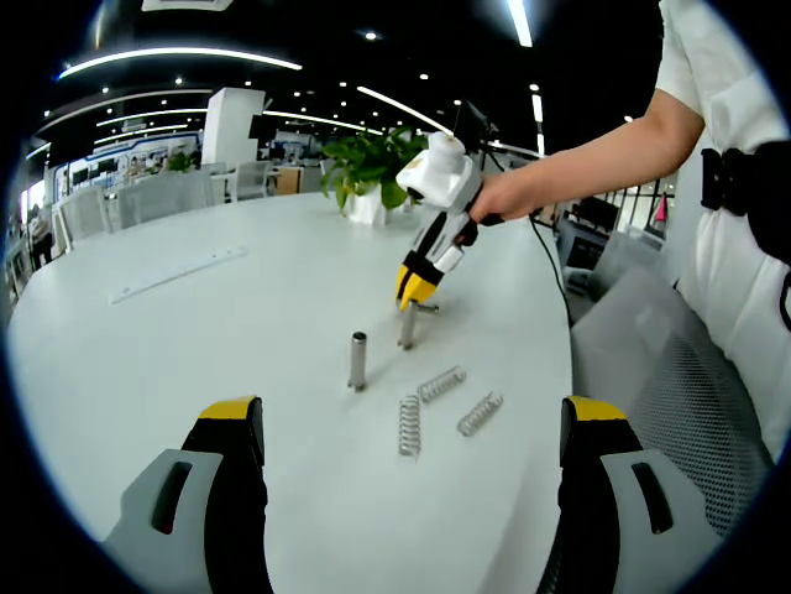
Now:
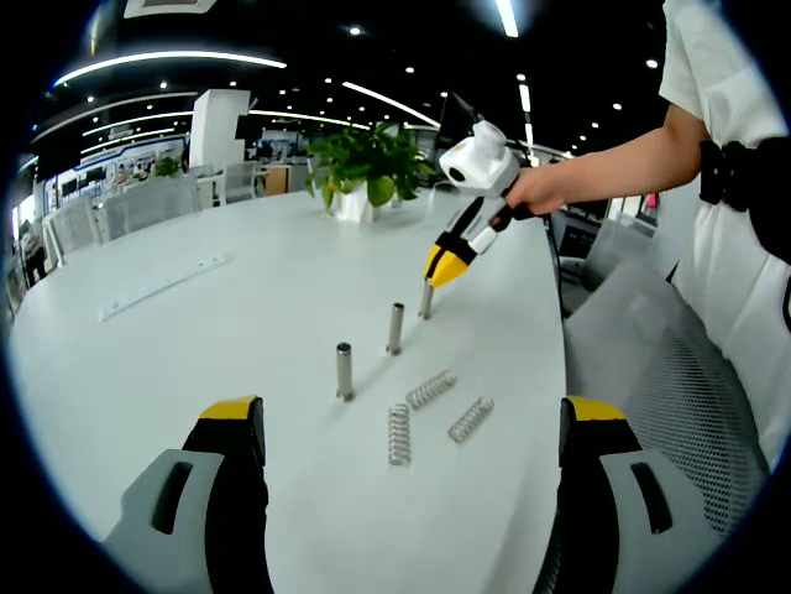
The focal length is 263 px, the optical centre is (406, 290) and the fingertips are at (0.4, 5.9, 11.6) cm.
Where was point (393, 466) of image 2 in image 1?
[402, 457]
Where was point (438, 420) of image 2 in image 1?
[447, 413]
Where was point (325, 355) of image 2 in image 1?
[335, 348]
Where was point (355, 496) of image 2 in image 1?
[363, 486]
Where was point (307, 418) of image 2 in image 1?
[317, 408]
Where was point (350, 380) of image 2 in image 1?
[363, 370]
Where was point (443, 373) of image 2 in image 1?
[453, 368]
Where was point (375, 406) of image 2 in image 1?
[385, 397]
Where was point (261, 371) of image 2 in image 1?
[270, 362]
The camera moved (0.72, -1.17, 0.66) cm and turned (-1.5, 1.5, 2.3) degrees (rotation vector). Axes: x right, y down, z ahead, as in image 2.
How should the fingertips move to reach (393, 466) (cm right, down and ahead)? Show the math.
Same point in image 1: (402, 457)
Lens distortion: too large to triangulate
Depth ≈ 16.1 cm
Right of the camera ≈ -1.0 cm
Down from the camera ≈ 13.0 cm
From the fingertips = (right, down, depth) - fingertips = (-1.0, 13.0, 16.1) - (0.4, 5.9, 11.6) = (-1.4, 7.1, 4.5) cm
If I closed now, would that point be between the fingertips? no
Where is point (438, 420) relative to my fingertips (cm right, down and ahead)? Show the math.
Same point in image 1: (447, 413)
Lens distortion: too large to triangulate
Depth ≈ 20.4 cm
Right of the camera ≈ 2.7 cm
Down from the camera ≈ 11.1 cm
From the fingertips = (right, down, depth) - fingertips = (2.7, 11.1, 20.4) - (0.4, 5.9, 11.6) = (2.3, 5.2, 8.8) cm
If I closed now, would that point be between the fingertips? no
